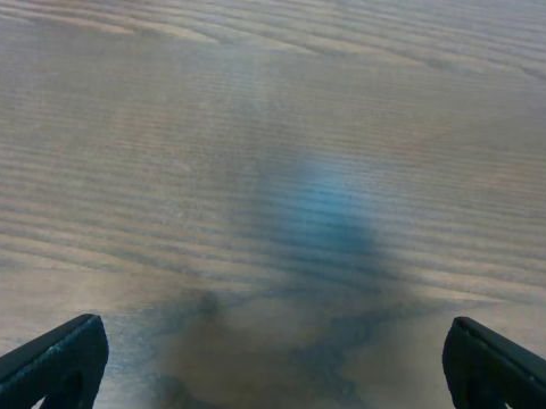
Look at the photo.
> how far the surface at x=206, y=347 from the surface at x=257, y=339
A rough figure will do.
1 inch
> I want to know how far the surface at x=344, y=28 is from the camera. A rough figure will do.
12 inches
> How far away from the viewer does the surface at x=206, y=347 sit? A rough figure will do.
7 inches
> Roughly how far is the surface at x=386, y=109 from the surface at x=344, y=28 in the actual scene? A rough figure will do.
3 inches
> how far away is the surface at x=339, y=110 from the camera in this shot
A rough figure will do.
10 inches
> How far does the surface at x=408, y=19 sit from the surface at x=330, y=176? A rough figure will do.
7 inches
